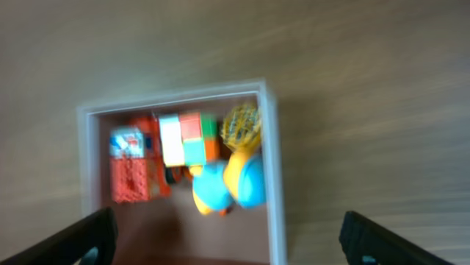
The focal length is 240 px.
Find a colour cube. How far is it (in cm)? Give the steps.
Location: (188, 129)
Opposite edges: (161, 142), (216, 137)
Size in pixels = √((216 - 161)² + (142 - 137)²) = 55 px
True size ≈ 6.0 cm
Depth = focal length × true size / size in pixels = 240 × 6.0 / 55 = 26.2 cm
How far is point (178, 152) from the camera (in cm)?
25.4
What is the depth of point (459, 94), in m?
0.225
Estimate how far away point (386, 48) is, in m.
0.245
